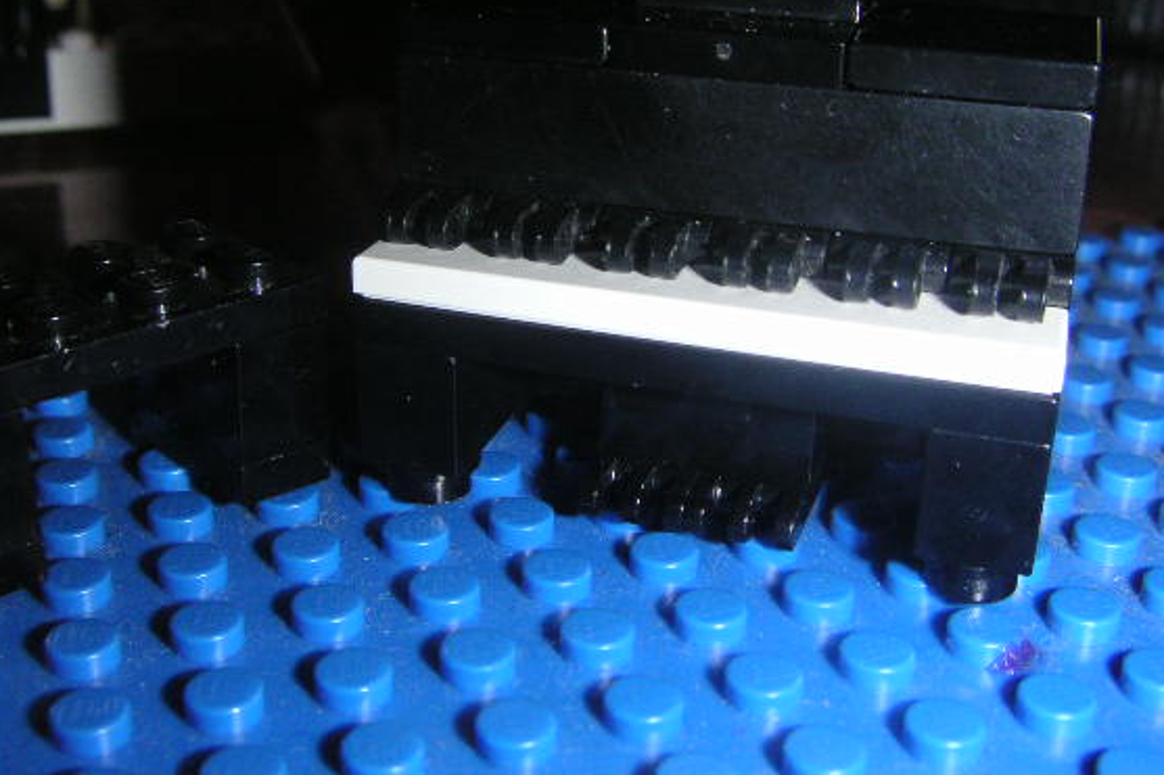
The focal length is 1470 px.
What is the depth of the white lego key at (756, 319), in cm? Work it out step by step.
Opposite edges: (352, 279), (1067, 355)
True size ≈ 4.9 cm
Size in the image = sqrt((1067 - 352)^2 + (355 - 279)^2) = 719 px
Depth = focal length * true size / size in the image = 1470 * 4.9 / 719 = 10.0 cm
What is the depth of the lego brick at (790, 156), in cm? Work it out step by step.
Opposite edges: (402, 122), (1085, 185)
True size ≈ 4.9 cm
Size in the image = sqrt((1085 - 402)^2 + (185 - 122)^2) = 686 px
Depth = focal length * true size / size in the image = 1470 * 4.9 / 686 = 10.5 cm
